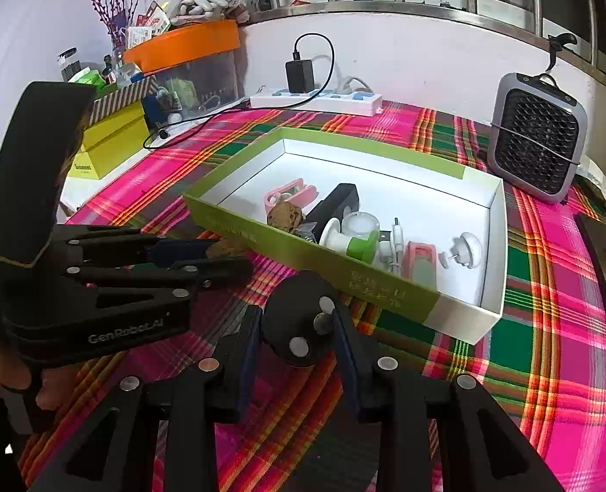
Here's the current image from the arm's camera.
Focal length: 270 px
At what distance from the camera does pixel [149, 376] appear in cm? 13.3 cm
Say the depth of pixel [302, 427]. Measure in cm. 11.2 cm
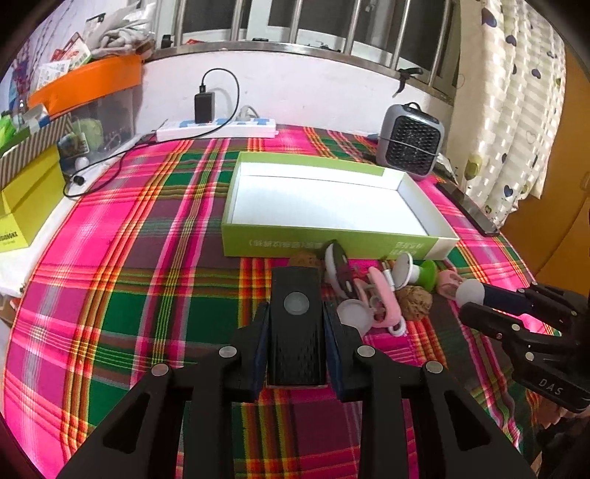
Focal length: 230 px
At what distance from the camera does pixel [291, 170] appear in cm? 28.8 cm
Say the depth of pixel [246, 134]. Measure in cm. 40.7 cm
